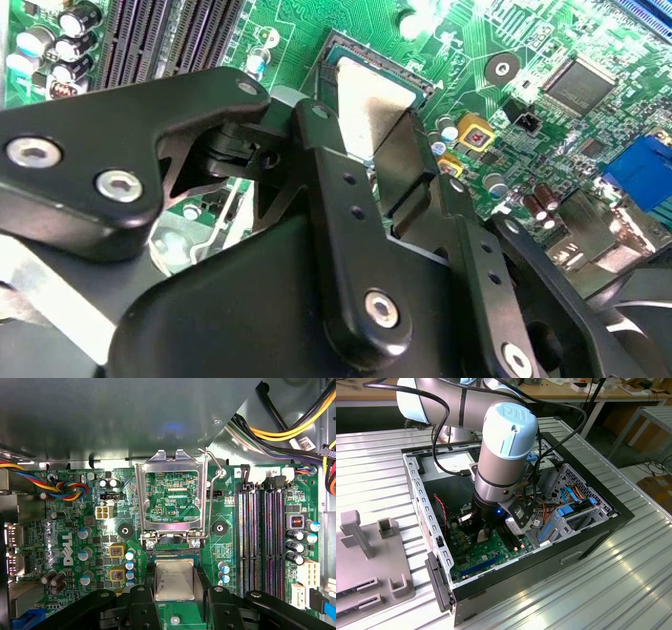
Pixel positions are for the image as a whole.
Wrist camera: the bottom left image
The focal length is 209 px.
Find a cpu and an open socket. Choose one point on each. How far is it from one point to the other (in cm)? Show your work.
Cpu: at (175, 580), depth ~ 15.7 cm
Open socket: at (171, 526), depth ~ 16.3 cm
Difference in the image plane ~ 4.1 cm
Depth difference = 16.3 - 15.7 = 0.6 cm
Straight-line distance = sqrt(difference in the image plane**2 + depth difference**2) = sqrt(4.1**2 + 0.6**2) = 4.1 cm
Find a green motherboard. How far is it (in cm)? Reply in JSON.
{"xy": [73, 535], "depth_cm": 16.5}
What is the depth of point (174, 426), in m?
0.099
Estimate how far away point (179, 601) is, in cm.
16.3
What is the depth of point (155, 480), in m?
0.164
